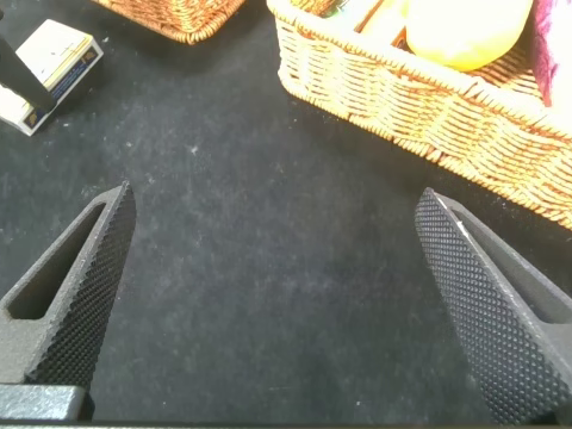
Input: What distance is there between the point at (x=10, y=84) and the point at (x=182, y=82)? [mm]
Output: 120 mm
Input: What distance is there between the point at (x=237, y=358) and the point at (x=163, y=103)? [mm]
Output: 193 mm
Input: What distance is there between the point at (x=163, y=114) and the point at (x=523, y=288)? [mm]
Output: 254 mm
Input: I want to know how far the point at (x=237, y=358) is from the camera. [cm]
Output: 20.8 cm
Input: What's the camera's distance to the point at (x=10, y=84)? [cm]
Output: 24.8 cm
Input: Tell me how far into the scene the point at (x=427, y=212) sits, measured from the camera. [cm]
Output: 13.1 cm
